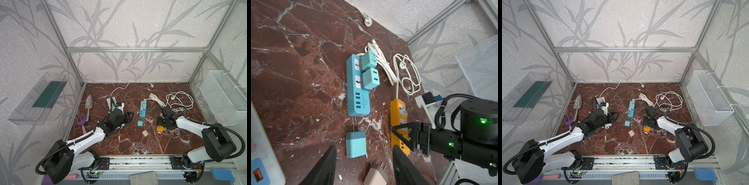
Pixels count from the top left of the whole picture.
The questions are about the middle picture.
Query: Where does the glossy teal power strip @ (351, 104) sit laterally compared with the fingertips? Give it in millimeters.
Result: 31 millimeters left
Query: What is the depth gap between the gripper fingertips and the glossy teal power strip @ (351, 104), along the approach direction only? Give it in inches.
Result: Approx. 5.9 inches
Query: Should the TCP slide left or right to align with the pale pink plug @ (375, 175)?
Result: Right
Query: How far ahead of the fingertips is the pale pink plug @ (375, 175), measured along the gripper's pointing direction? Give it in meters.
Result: Approx. 0.062 meters
